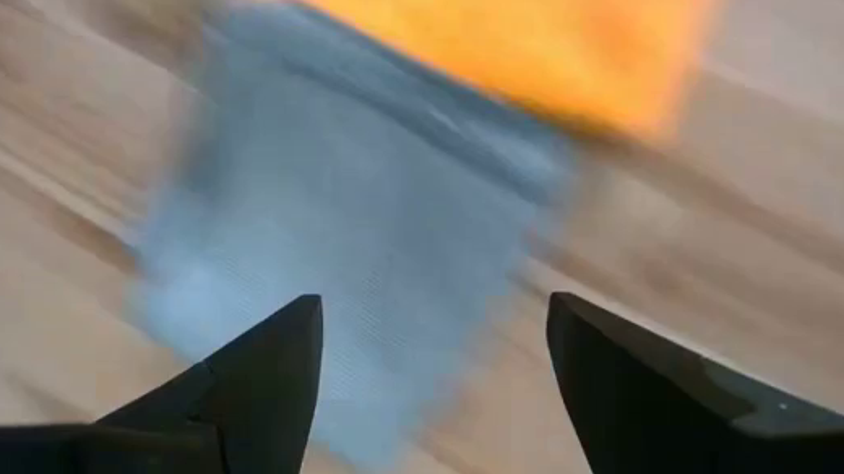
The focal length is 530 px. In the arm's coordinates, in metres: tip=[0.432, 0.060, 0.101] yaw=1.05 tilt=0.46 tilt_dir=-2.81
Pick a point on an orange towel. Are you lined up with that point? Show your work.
Orange towel: at (555, 15)
Spot straight below the gripper: (509, 258)
Offset right in the image: about 0.016 m
Offset up in the image: about 0.087 m
Image right, in the arm's axes = (cos(yaw), sin(yaw)) = (cos(1.05), sin(1.05)) = (0.498, 0.867)
Image up, in the arm's axes = (-sin(yaw), cos(yaw)) = (-0.867, 0.498)
Move = offset right * image right + offset up * image up = 0.016 * (0.498, 0.867) + 0.087 * (-0.867, 0.498) = (-0.067, 0.057) m
New position = tip + move = (0.432, 0.060) + (-0.067, 0.057) = (0.365, 0.117) m
Distance to move = sqrt((-0.067)^2 + 0.057^2) = 0.088 m
Lined up (within 0.02 m)? 0.088 >= 0.02, so no
